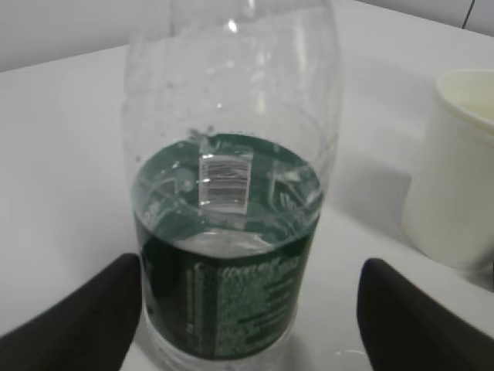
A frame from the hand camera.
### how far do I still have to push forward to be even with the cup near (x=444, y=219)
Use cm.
6.5 centimetres.

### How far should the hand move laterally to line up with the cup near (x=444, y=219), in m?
Probably 0.094 metres to the right.

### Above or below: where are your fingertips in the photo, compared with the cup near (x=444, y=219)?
In the photo, the fingertips are below the cup near (x=444, y=219).

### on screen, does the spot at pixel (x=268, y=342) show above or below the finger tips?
In the image, the spot at pixel (x=268, y=342) is below the finger tips.

